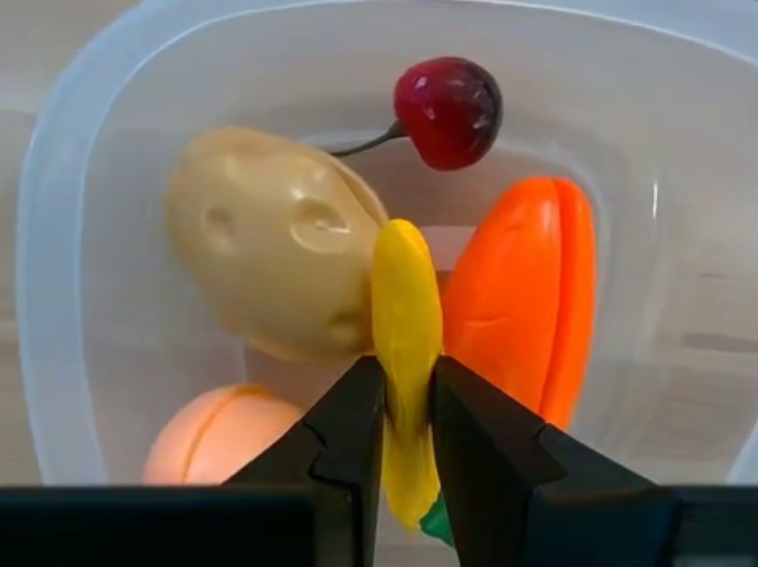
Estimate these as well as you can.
If the gripper ignored the item closer to the image's bottom edge, which of the tan potato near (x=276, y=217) or the cherry near (x=447, y=103) would it pick?
=> the cherry
Going sideways from the left border of the picture to the tan potato, would the path cross the cherry near (x=447, y=103)'s horizontal position?
=> no
The arm sets a ruler down so it separates the cherry near (x=447, y=103) from the tan potato. Which side of the ruler is the cherry near (x=447, y=103) on in the image, right or left?
=> right
If the robot collected items in top-down order as shown in the photo, which of the tan potato or the cherry near (x=447, y=103) would be collected later?
=> the tan potato
